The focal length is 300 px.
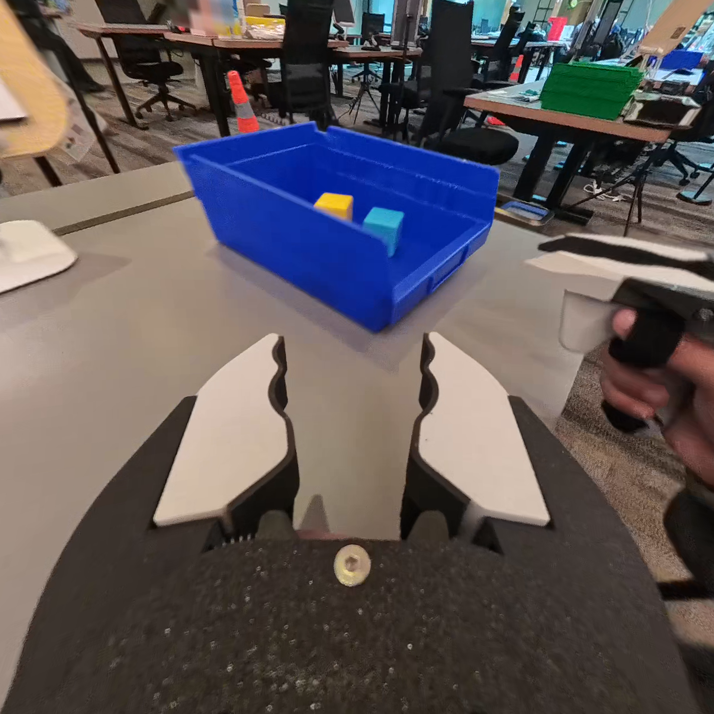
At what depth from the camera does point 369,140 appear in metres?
0.384

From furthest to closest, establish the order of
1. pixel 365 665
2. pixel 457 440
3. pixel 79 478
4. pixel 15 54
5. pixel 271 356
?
pixel 15 54, pixel 79 478, pixel 271 356, pixel 457 440, pixel 365 665

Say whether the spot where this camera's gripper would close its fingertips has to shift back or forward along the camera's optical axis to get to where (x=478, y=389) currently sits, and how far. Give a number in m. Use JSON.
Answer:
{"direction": "back", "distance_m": 0.051}

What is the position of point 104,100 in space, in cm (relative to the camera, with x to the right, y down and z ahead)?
(-329.8, -335.1, 391.5)

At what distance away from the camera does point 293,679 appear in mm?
38

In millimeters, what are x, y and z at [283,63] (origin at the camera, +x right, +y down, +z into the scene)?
(-546, -2168, 2215)

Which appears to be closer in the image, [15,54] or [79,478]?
[79,478]

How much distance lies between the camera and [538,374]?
0.875 feet

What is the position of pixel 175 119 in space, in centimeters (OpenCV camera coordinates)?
(-213.4, -278.5, 352.0)

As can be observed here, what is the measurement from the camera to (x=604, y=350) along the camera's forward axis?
0.719 ft

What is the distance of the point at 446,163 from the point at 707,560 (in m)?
0.397

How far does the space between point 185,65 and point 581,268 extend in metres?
6.146

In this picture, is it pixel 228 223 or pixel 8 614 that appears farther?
pixel 228 223

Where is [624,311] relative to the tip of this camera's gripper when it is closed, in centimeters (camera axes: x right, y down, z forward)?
(15.3, -1.6, 2.7)

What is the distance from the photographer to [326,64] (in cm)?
246.4

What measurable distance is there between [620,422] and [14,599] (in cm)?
38.3

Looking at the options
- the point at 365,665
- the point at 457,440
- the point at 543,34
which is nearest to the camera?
the point at 365,665

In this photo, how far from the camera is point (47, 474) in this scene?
19.0 centimetres

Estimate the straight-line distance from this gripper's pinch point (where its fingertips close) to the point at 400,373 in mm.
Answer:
125

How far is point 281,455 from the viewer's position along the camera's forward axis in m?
0.072

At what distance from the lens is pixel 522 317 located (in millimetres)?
319

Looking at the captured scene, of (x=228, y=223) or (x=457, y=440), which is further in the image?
(x=228, y=223)

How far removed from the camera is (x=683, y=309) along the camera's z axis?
0.149 m

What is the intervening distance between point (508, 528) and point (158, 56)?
5.272 m

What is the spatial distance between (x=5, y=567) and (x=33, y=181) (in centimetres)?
334.4

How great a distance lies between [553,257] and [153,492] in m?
0.230

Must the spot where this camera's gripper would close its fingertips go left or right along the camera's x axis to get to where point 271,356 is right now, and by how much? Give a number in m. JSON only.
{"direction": "left", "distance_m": 0.030}
